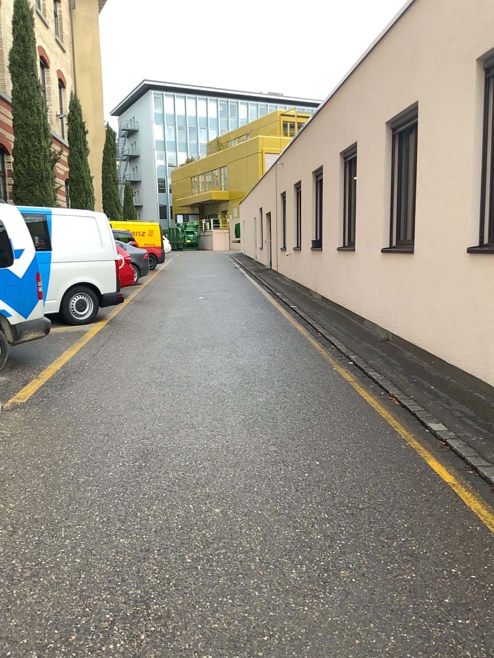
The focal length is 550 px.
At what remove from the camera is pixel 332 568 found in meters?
2.55

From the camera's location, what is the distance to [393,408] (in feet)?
15.8

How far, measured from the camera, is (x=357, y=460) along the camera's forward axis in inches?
147

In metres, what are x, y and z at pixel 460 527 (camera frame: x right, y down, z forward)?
(1.15, 1.10, 2.93)

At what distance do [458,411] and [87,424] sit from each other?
3078 millimetres

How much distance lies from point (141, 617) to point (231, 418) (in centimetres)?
227

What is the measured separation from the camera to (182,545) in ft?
8.91

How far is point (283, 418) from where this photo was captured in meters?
4.44

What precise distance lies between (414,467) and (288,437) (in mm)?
928

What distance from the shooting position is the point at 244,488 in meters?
3.31

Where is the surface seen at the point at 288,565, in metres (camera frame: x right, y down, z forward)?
(0.20, 1.14, 2.56)

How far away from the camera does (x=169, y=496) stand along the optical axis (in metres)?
3.20

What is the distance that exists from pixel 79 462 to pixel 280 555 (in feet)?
5.29

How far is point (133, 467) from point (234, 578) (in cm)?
131

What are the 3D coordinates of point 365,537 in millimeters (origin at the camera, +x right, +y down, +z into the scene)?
(615, 1111, 2818)

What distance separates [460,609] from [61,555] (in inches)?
71.4

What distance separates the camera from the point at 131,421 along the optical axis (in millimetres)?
4367

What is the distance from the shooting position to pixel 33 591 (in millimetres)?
2363
